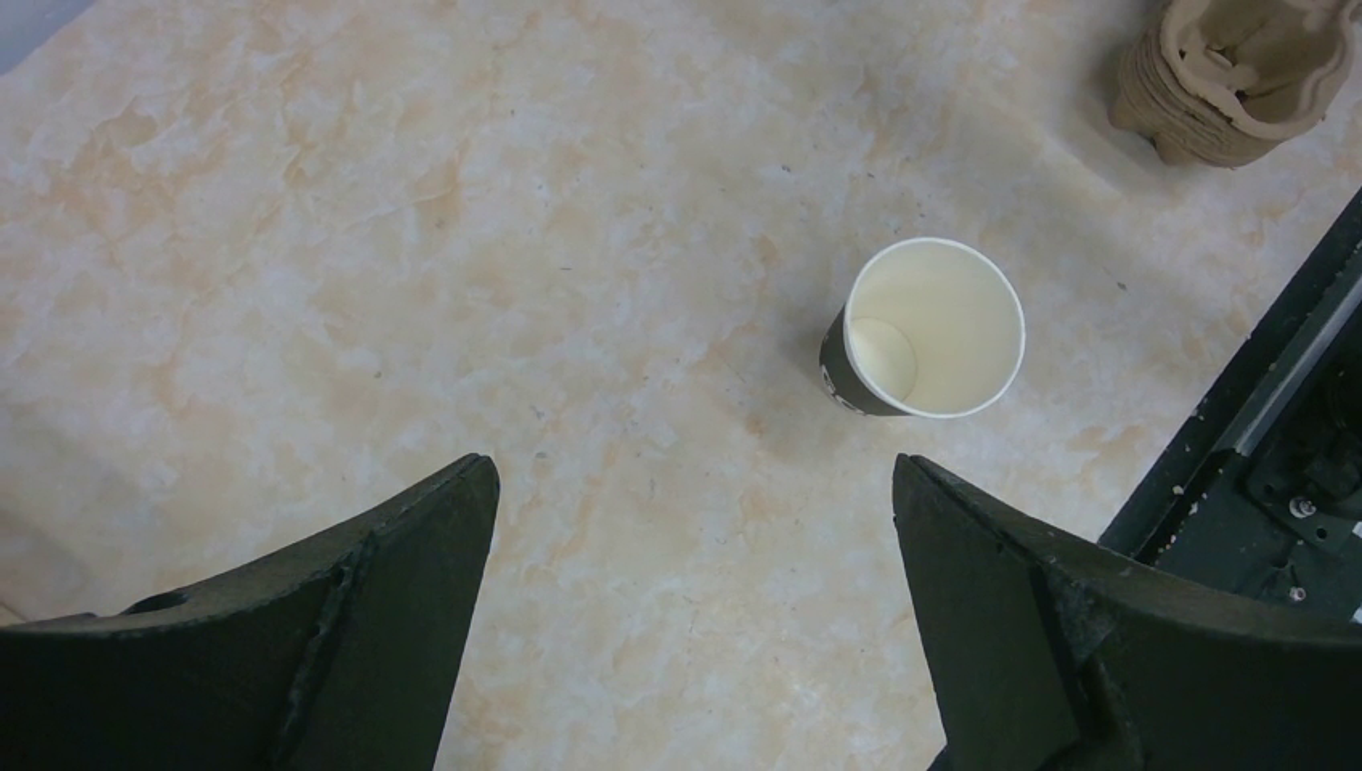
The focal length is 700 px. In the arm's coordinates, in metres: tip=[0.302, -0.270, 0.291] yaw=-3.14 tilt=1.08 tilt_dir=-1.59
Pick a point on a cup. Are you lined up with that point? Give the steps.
Cup: at (924, 341)
Where the gripper would land, going straight down: (673, 513)
Offset right in the image ≈ 0.150 m
Offset up in the image ≈ 0.104 m
Image right, in the arm's axes = (cos(yaw), sin(yaw)) = (cos(-3.14), sin(-3.14)) = (-1.000, -0.002)
Image up, in the arm's axes = (-sin(yaw), cos(yaw)) = (0.002, -1.000)
Move = offset right · image right + offset up · image up = 0.150 · (-1.000, -0.002) + 0.104 · (0.002, -1.000) = (-0.150, -0.104) m
Goal = tip + move = (0.302, -0.270) + (-0.150, -0.104) = (0.152, -0.374) m
Distance to move = √((-0.150)² + (-0.104)²) = 0.183 m
Lined up (within 0.02 m)? 0.183 ≥ 0.02, so no
